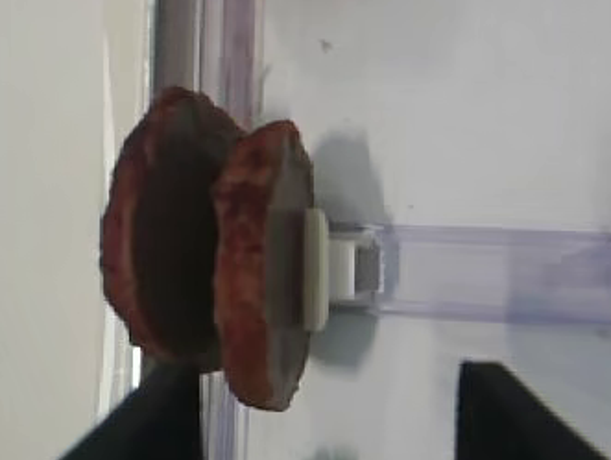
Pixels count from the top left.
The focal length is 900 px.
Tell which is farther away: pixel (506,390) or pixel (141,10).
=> pixel (141,10)
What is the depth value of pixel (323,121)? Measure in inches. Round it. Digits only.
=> 13
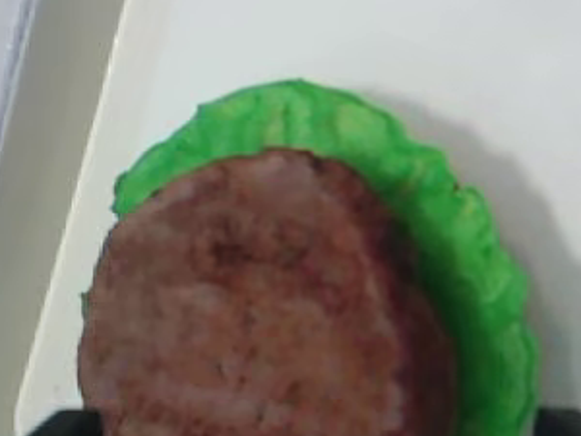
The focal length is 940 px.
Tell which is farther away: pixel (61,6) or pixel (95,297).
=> pixel (61,6)
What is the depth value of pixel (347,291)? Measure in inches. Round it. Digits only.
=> 7
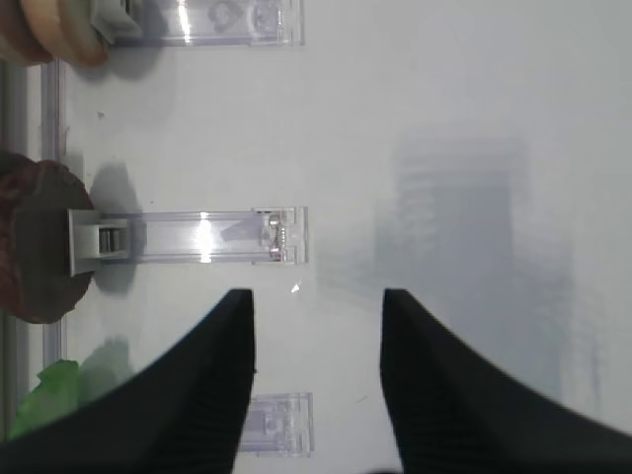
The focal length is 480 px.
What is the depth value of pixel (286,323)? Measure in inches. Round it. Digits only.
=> 13
